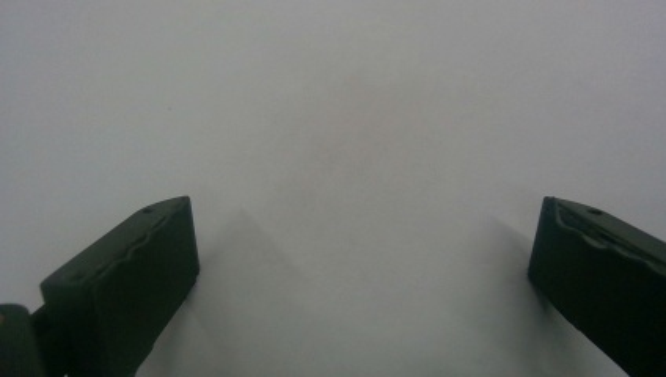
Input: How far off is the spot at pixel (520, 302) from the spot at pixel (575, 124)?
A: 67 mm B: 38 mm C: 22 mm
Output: A
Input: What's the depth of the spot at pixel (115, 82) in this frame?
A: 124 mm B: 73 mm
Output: A
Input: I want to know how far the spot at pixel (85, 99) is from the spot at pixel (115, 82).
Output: 12 mm
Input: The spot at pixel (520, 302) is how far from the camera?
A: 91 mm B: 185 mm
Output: A
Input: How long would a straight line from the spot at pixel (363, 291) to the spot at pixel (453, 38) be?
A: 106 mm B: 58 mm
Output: A
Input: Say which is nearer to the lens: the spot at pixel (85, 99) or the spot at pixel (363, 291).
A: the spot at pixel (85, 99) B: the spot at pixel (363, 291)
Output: B
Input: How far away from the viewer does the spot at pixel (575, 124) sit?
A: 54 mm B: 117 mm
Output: B
